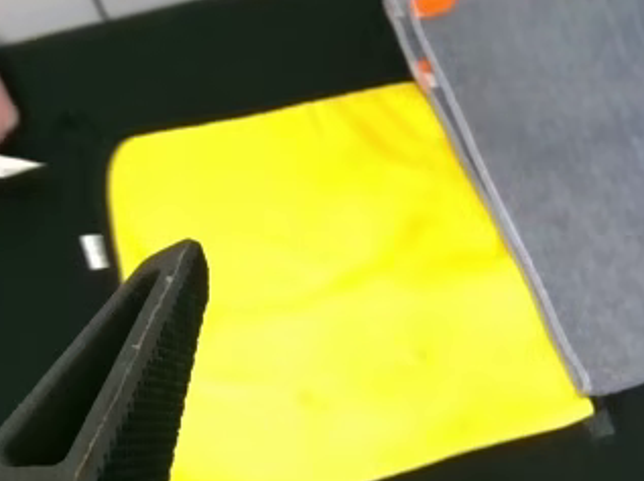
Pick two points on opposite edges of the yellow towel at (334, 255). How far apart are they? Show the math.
Physical size ≈ 27.2 cm
Opposite edges: (304, 103), (379, 477)
Apparent size = √((379 − 304)² + (477 − 103)²) = 381 px
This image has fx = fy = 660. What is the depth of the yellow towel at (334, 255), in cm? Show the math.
Distance = focal length × physical size / apparent size = 660 × 27.2 / 381 = 47.1 cm
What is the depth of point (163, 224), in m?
0.44
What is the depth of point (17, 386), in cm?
40.3
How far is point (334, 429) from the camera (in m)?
0.42
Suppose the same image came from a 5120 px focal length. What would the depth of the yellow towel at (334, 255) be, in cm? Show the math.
Distance = focal length × physical size / apparent size = 5120 × 27.2 / 381 = 365.5 cm
